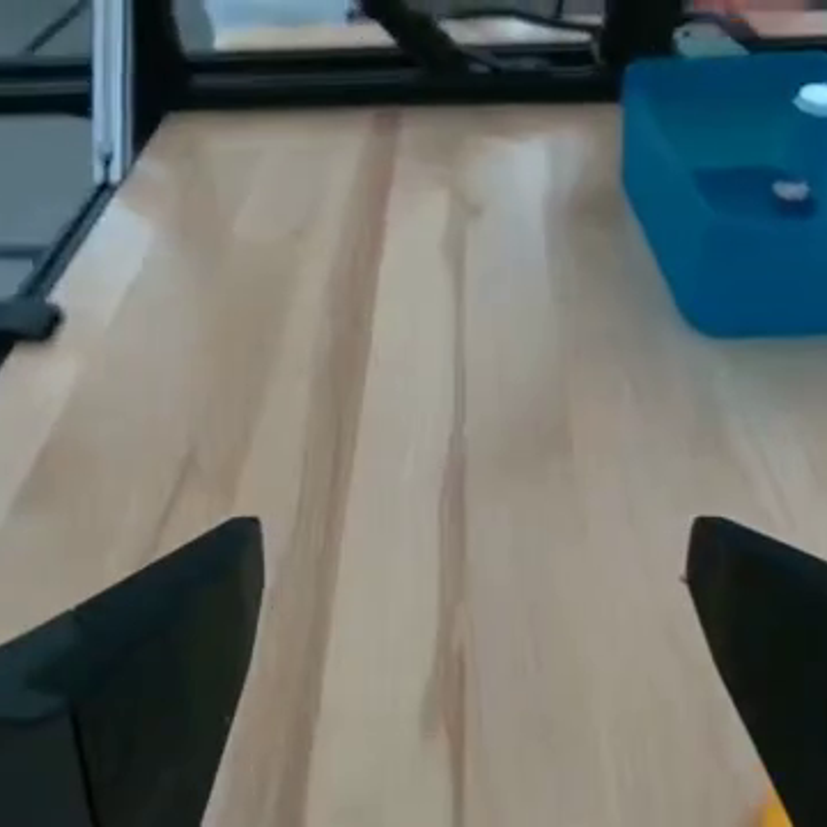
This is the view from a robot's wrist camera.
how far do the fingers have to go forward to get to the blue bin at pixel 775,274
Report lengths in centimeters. 23.1 centimeters
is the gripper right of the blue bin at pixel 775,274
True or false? false
